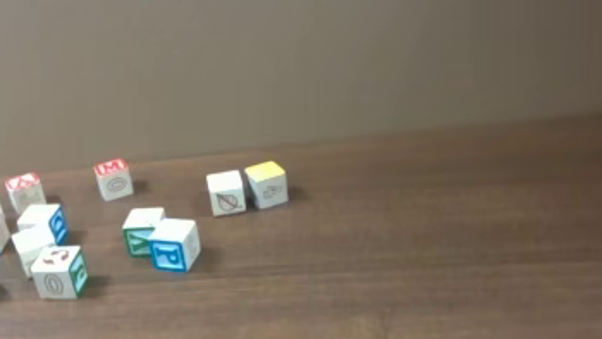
distance from camera to pixel <391, 52>: 60.2 cm
camera range to pixel <429, 184>: 53.3 cm
true distance pixel <28, 202> to pixel <391, 52>: 40.3 cm
pixel <257, 152> camera range: 62.6 cm
camera range to pixel <442, 183>: 53.2 cm
measured depth of pixel <28, 202>: 52.6 cm
estimated depth of pixel <568, 150>: 57.6 cm
pixel <284, 205> distance from viewpoint: 51.3 cm
